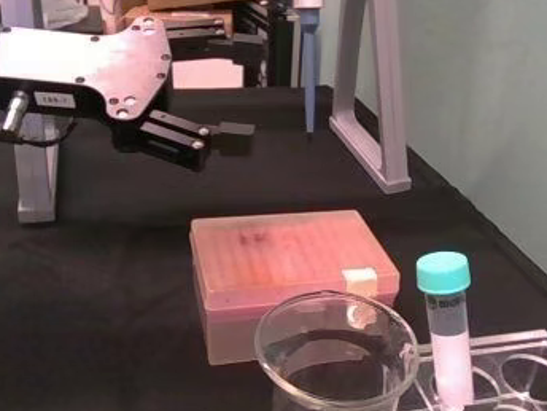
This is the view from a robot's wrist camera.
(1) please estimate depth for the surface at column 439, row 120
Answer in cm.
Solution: About 112.6 cm from the camera.
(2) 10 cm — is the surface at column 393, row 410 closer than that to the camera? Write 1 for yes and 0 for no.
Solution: 0
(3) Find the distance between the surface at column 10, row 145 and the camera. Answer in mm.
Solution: 610 mm, roughly.
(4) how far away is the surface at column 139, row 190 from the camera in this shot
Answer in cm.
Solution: 54.9 cm or so.
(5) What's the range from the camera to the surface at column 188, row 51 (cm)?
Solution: Its depth is about 38.2 cm.
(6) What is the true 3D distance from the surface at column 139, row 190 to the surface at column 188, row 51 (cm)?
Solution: Somewhere around 19.6 cm.
